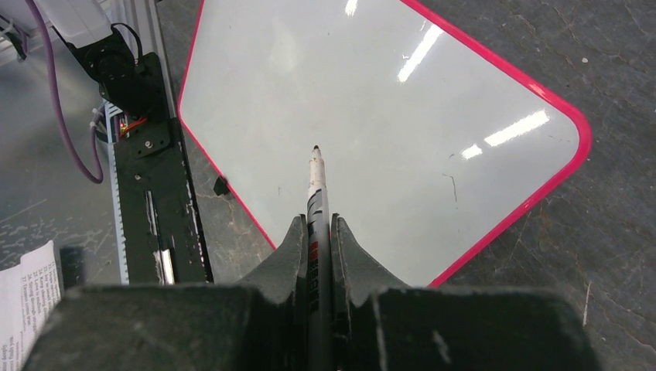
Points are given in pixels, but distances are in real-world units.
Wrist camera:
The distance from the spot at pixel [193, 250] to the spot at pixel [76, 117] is 36.0 cm.
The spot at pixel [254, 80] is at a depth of 37.3 cm.
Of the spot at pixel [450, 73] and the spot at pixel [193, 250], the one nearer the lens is the spot at pixel [450, 73].
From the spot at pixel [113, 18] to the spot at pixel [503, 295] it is 82.4 cm.
